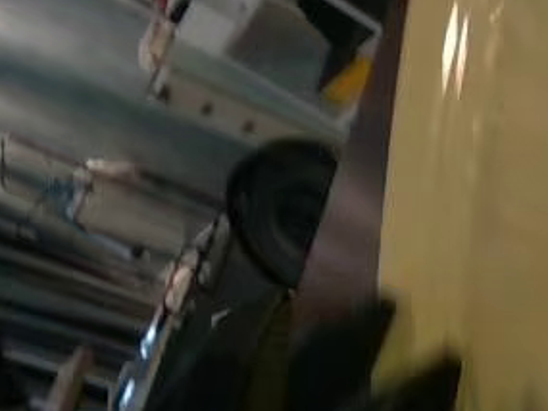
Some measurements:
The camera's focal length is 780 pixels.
Question: Is it the point at (475, 171) or the point at (283, 189) that's closer to the camera?
Answer: the point at (475, 171)

Question: Which one is more distant from the lens: the point at (498, 269) or the point at (458, 43)?
Answer: the point at (458, 43)

Question: The point at (429, 171): less than 0.1m from camera? Yes or no?
Answer: no

Question: Tell me the distance between the camera and the point at (485, 131). Answer in m. No need to be exact.
Answer: 0.20m

Question: Find the distance between the point at (256, 210) and the camera. Answer in m. No need to be exact.
Answer: 1.29m

Question: I want to know how far the point at (475, 171) is from the point at (485, 131). Answer in m. No need to be exact.
Answer: 0.01m

Question: Report the point-to-point distance between the point at (458, 43) and the point at (429, 171). Answer in m. No need to be exact.
Answer: 0.04m

